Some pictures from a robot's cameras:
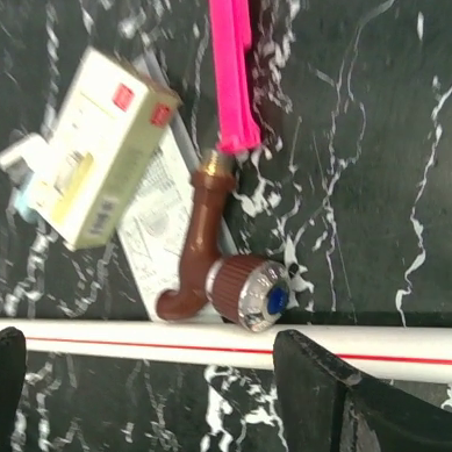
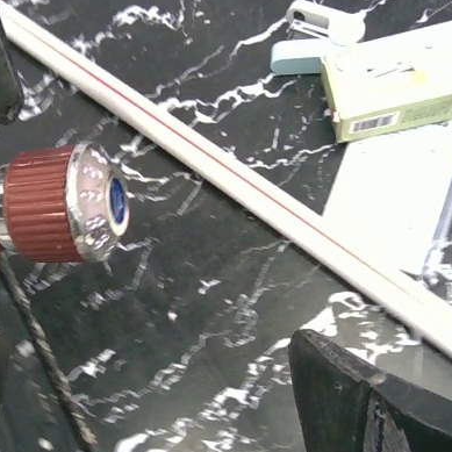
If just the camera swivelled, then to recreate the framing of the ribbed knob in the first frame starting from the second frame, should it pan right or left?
left
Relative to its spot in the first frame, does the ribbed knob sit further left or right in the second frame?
left
